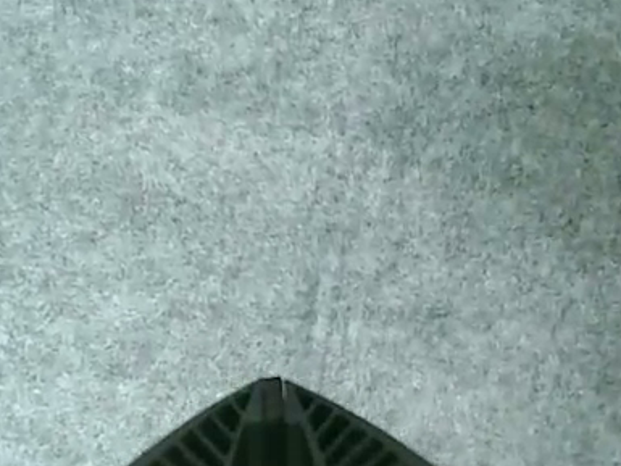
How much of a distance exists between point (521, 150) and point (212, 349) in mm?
123

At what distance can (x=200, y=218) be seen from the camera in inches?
9.78

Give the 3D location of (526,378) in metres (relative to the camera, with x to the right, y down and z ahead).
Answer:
(0.072, 0.049, 0.240)

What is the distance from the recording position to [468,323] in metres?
0.241

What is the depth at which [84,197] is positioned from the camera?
0.252 meters

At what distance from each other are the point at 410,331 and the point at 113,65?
13.4cm

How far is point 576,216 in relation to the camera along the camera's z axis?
0.237m

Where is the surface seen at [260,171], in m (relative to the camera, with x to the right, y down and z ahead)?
(-0.017, -0.020, 0.246)

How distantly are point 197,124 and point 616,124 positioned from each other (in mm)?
137

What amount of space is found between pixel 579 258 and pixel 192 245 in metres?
0.129

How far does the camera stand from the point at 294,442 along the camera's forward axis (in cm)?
11.8

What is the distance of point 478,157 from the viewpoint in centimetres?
23.9

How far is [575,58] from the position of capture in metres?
0.236

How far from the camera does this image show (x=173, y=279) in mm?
250

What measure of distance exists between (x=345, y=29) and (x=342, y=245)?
0.070m

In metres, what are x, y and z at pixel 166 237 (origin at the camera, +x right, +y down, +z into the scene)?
(-0.049, 0.002, 0.250)

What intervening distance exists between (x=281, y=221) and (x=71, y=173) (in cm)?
7.4

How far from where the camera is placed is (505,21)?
0.778 ft
